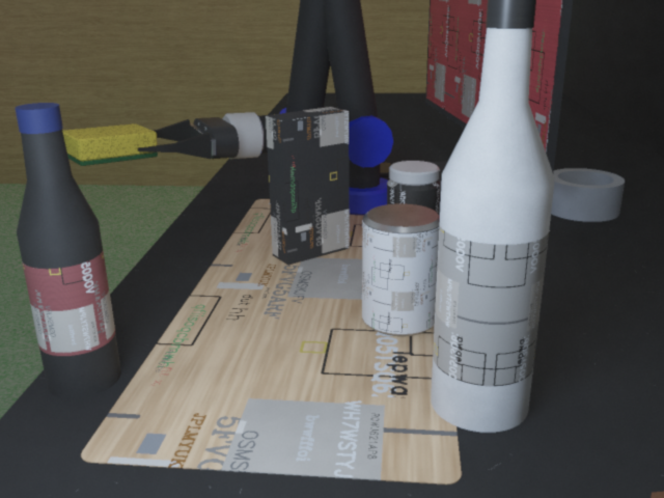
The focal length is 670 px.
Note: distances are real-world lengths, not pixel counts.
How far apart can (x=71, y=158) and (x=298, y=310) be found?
38.9 cm

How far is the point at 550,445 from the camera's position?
48.5 centimetres

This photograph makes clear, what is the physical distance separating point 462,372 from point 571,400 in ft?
0.368

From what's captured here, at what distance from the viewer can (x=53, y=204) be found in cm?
49.7

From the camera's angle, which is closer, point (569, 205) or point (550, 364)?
point (550, 364)

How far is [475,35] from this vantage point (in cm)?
102.6

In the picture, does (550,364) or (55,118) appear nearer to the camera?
(55,118)

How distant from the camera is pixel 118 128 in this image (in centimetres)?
89.9

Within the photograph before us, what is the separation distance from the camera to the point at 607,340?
62.4 cm

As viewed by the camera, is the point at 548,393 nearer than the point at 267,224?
Yes

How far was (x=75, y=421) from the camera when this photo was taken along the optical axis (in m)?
0.519

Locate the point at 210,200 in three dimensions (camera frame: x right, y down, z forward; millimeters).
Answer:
(-188, -74, 1037)

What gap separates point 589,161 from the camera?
123.1 cm

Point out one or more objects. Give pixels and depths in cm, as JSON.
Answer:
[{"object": "box", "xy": [308, 183], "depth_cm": 77.7}, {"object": "bottle", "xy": [63, 264], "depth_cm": 50.6}]

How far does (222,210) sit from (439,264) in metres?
0.566

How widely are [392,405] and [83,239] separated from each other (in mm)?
271

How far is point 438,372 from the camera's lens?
1.672ft

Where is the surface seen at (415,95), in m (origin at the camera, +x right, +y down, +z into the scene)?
(0.241, -0.442, 1.941)
